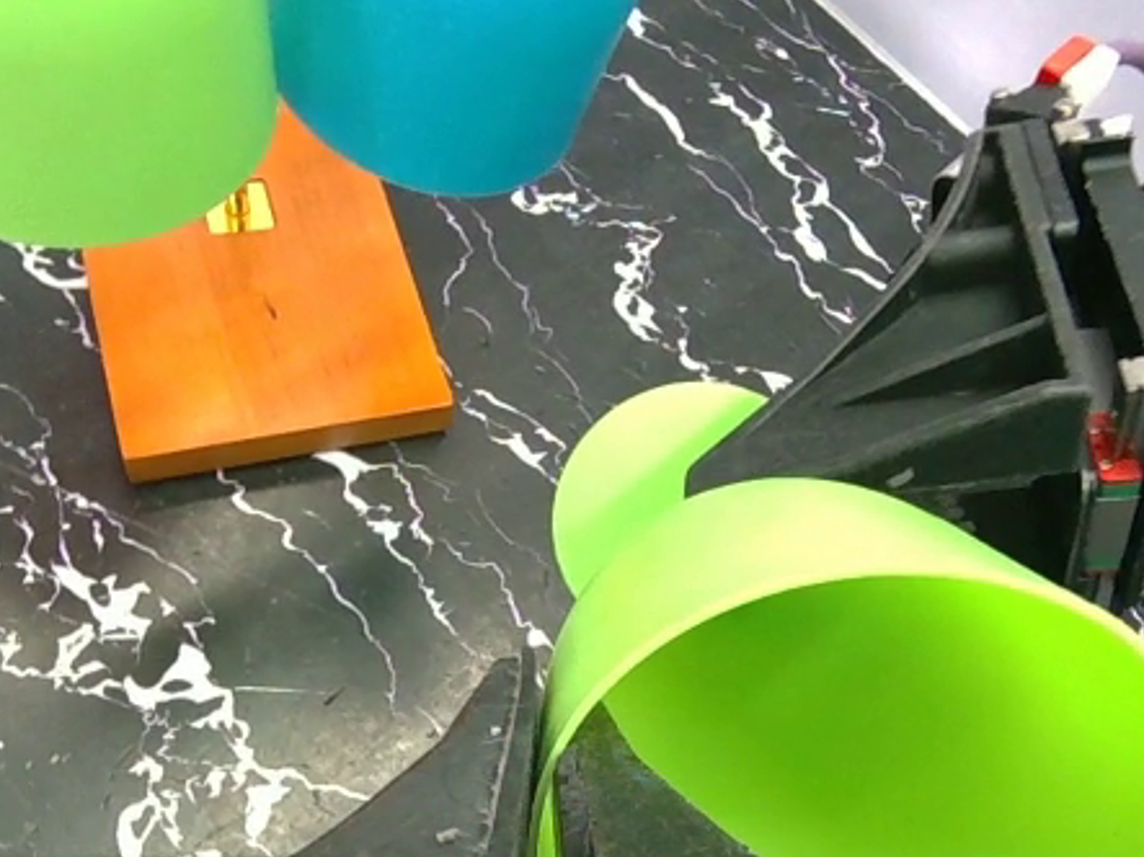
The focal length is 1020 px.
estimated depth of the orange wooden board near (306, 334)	38.2 cm.
